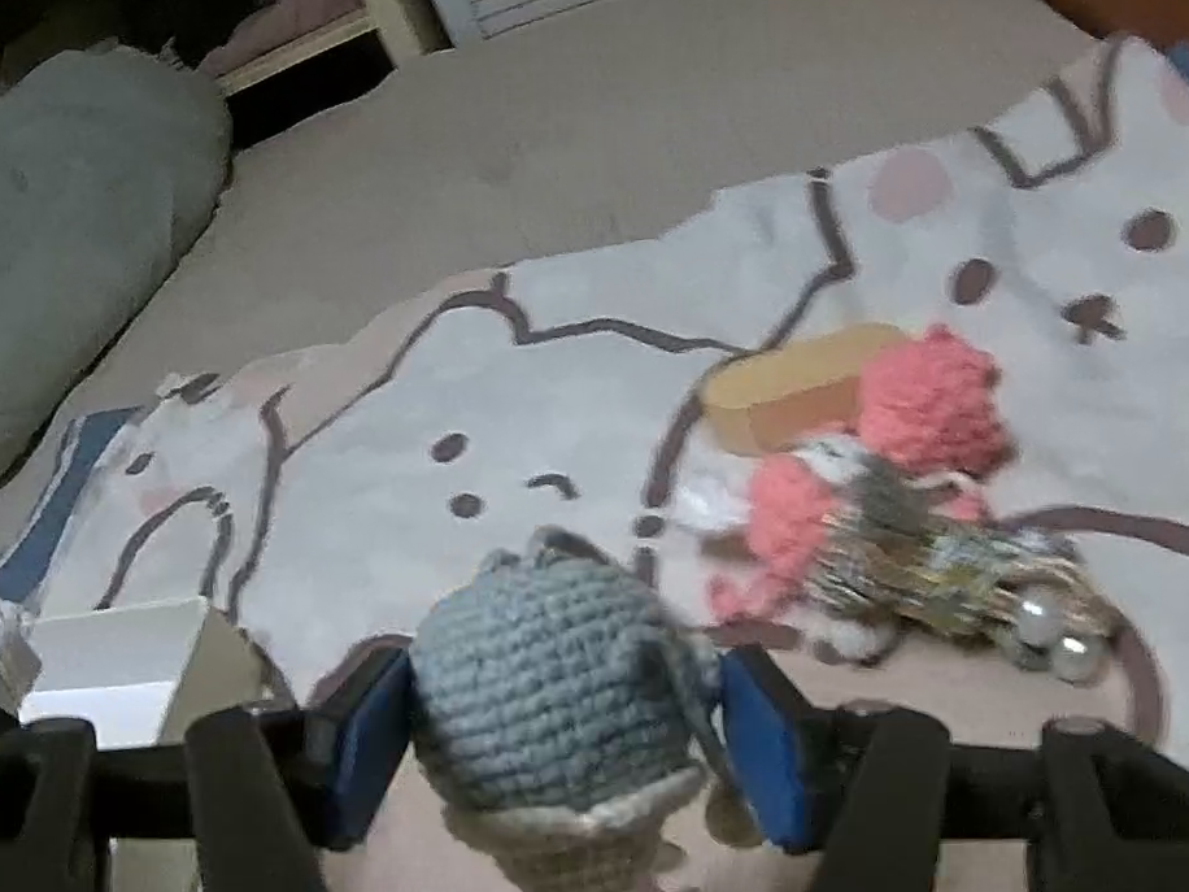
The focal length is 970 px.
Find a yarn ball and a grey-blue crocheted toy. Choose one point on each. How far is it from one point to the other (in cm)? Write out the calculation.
Yarn ball: pixel (926, 396), depth ≈ 32.4 cm
Grey-blue crocheted toy: pixel (565, 695), depth ≈ 12.2 cm
Gap in the image plane ≈ 13.2 cm
Depth gap = 32.4 − 12.2 = 20.2 cm
Straight-line distance = √(gap in the image plane² + depth gap²) = √(13.2² + 20.2²) = 24.1 cm
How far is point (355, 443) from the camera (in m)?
0.519
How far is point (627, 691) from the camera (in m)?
0.124
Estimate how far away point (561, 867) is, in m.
0.126
